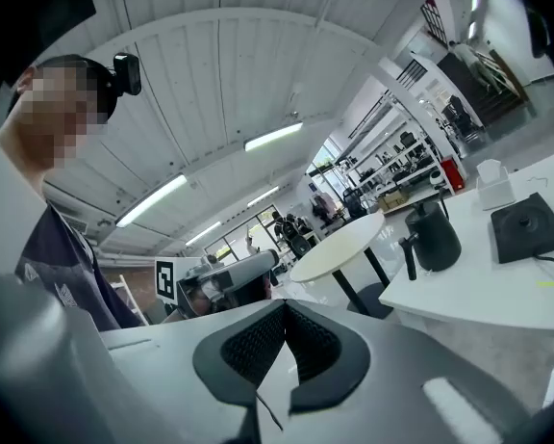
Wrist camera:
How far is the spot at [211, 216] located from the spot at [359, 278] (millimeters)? Approx. 3662 mm
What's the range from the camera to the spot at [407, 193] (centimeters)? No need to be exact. Approx. 224 cm
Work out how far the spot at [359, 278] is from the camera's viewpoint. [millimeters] Approx. 1781 mm
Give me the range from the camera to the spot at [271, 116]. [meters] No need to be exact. Approx. 2.19 m
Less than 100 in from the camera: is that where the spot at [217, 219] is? No
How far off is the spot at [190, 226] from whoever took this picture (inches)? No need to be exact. Approx. 143 in
